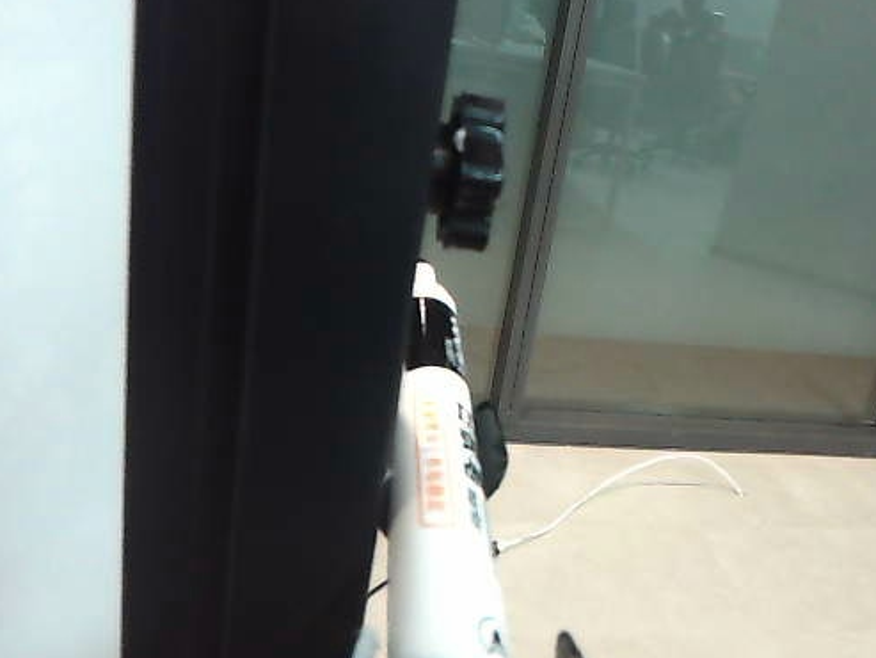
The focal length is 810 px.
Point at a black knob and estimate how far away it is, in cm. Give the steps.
Position in the image: (468, 148)
Opposite edges: (461, 246), (474, 94)
Size in pixels = sqrt((474 - 461)**2 + (246 - 94)**2) = 153 px
True size ~ 2.1 cm
Distance = focal length * true size / size in pixels = 810 * 2.1 / 153 = 11.1 cm
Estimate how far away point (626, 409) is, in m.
1.919
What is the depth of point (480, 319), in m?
1.752
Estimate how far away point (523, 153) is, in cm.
161.1
